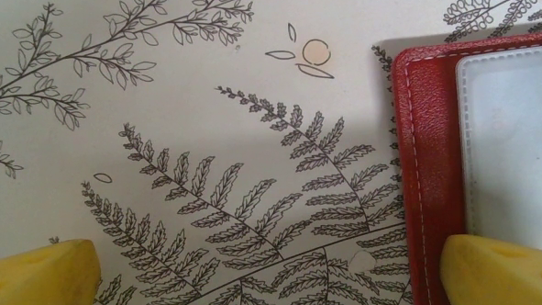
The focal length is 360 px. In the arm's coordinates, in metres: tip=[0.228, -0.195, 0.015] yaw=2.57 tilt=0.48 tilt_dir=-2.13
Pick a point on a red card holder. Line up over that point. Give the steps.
Red card holder: at (424, 71)
Going straight down, the gripper lands at: (274, 249)
Offset right in the image ≈ 0.038 m
Offset up in the image ≈ 0.046 m
Image right, in the arm's axes = (cos(yaw), sin(yaw)) = (cos(2.57), sin(2.57)) = (-0.841, 0.541)
Image up, in the arm's axes = (-sin(yaw), cos(yaw)) = (-0.541, -0.841)
Move = offset right × image right + offset up × image up = 0.038 × (-0.841, 0.541) + 0.046 × (-0.541, -0.841) = (-0.057, -0.018) m
Target = tip + move = (0.228, -0.195) + (-0.057, -0.018) = (0.171, -0.213) m
Distance to move = √((-0.057)² + (-0.018)²) = 0.060 m
Lined up before the move (within 0.02 m)? 0.060 ≥ 0.02, so no
